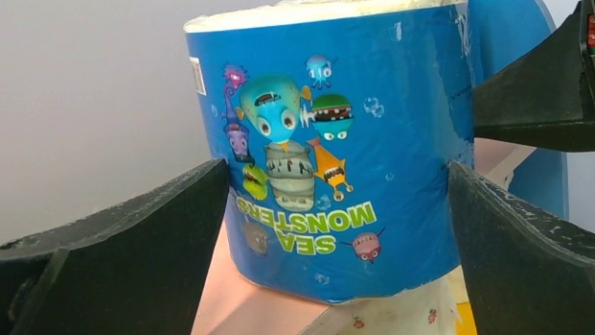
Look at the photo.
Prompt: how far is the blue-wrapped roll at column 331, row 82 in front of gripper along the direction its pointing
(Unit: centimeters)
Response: 0.9cm.

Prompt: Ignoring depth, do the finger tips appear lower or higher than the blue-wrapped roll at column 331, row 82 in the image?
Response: Lower.

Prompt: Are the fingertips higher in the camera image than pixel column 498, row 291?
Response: Yes.

